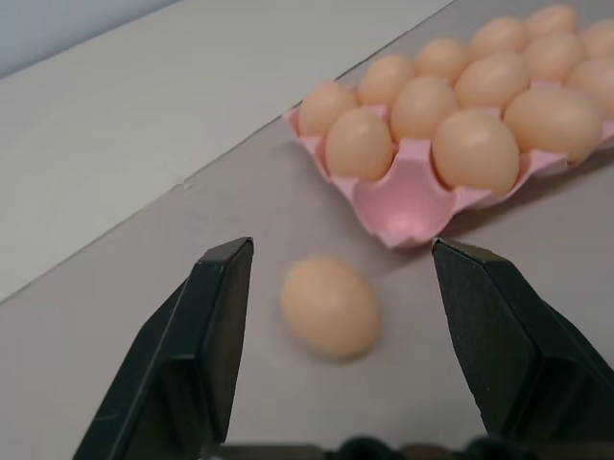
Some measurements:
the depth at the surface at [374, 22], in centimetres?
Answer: 38.7
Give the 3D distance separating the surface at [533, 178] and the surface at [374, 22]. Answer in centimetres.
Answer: 26.3
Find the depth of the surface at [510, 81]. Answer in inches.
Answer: 8.1
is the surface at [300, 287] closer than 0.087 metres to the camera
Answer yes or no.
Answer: no
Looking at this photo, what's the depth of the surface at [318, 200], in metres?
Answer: 0.222
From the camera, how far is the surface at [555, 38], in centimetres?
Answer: 22.0
